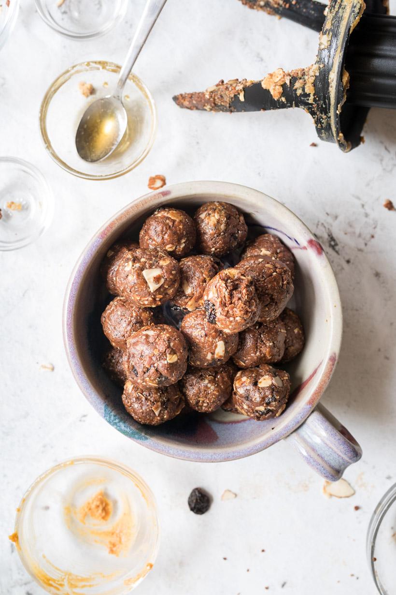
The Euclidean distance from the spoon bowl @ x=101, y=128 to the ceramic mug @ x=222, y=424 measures 0.193 meters.
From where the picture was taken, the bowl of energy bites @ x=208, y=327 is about 0.394 meters away.
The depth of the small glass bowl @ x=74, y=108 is 0.490 meters.
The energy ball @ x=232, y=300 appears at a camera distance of 0.378 meters.
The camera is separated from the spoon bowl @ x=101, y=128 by 0.484 meters.
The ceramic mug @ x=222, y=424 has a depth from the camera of 0.426 meters.
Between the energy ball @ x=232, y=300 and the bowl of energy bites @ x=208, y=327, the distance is 0.023 meters.
